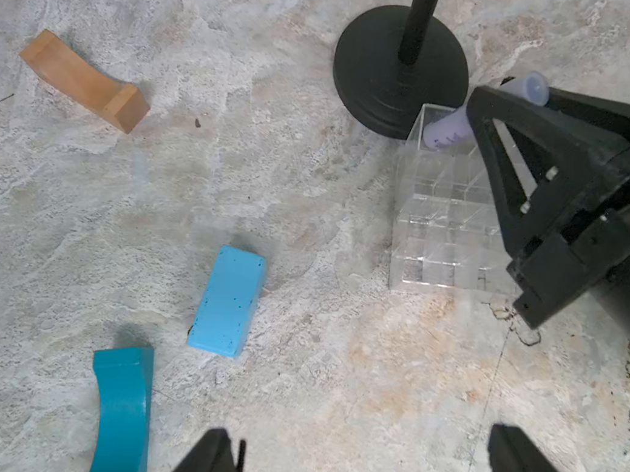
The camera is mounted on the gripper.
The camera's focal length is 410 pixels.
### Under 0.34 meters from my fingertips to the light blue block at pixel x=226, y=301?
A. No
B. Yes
B

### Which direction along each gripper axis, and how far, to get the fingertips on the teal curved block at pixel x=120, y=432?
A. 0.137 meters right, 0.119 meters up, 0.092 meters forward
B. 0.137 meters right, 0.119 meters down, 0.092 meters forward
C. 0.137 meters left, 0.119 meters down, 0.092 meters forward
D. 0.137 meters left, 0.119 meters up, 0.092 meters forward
C

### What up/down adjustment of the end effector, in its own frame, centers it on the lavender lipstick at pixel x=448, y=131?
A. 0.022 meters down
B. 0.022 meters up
B

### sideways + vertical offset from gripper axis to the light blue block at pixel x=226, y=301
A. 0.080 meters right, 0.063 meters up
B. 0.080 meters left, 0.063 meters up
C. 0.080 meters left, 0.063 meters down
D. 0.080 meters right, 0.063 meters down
C

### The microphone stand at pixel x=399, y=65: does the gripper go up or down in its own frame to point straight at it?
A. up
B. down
A

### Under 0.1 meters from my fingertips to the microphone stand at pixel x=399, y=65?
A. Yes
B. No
B

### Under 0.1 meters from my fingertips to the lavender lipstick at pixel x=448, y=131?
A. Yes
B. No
B

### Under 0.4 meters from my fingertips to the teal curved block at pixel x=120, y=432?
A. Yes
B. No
A

